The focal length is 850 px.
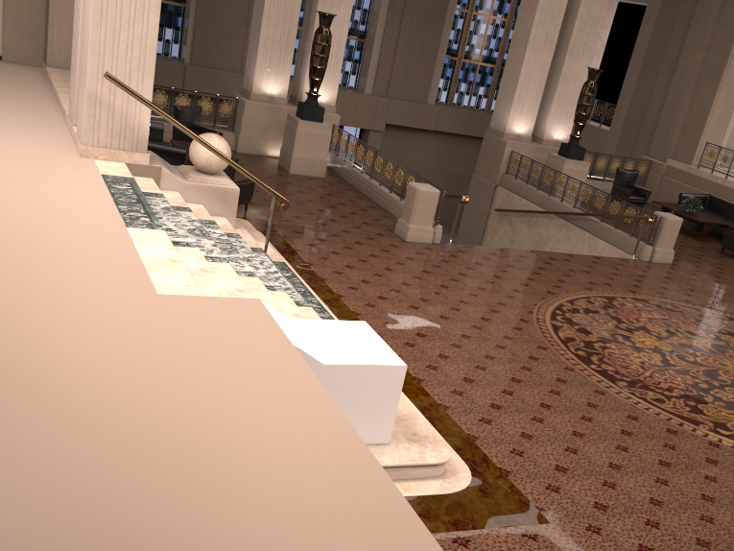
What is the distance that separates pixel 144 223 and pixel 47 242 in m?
1.13

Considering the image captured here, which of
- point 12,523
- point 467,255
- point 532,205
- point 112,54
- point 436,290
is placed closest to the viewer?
point 12,523

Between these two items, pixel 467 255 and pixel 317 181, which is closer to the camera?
pixel 467 255

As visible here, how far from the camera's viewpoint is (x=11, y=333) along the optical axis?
503cm

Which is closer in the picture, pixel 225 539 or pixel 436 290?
pixel 225 539

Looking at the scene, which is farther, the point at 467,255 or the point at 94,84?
the point at 467,255

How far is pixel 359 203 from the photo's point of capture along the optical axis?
14.6 m

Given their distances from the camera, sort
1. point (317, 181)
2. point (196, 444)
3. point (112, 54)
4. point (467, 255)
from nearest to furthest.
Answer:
point (196, 444) → point (112, 54) → point (467, 255) → point (317, 181)

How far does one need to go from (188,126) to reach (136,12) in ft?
19.8

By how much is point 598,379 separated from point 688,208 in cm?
1025

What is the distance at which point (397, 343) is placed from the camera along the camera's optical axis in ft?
28.9

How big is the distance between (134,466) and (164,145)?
9199 mm

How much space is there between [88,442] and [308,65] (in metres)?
13.6

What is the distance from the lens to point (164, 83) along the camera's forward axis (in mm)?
22230

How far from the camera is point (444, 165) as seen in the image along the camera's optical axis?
2680 centimetres

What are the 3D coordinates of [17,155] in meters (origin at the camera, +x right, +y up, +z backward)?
(-3.65, 1.25, -9.06)

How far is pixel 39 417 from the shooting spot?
4.20m

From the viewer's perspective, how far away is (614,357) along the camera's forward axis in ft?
31.9

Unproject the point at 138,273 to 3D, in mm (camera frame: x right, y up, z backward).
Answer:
(-1723, 13, -6433)

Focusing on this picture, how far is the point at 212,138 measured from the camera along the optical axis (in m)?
10.3

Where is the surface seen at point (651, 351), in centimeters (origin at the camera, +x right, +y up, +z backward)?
(347, -93, -1021)

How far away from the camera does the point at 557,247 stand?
16.9m

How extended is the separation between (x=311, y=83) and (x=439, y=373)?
8733 millimetres
